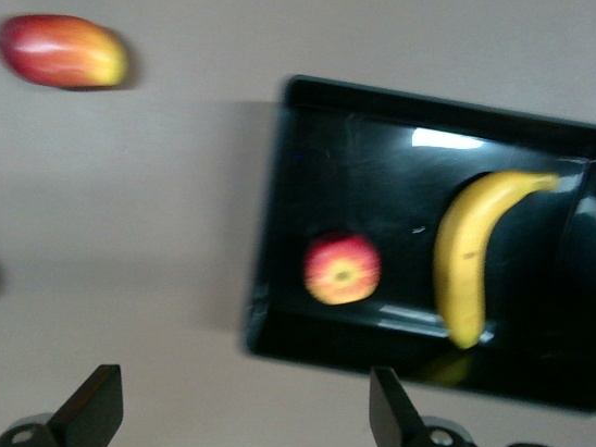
If this photo were printed on clear film and viewed from the back, would the banana be on the right or left of the apple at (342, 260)? Left.
Trimming one side off the image so that the banana is cut out, which side goes, the left or right? Right.
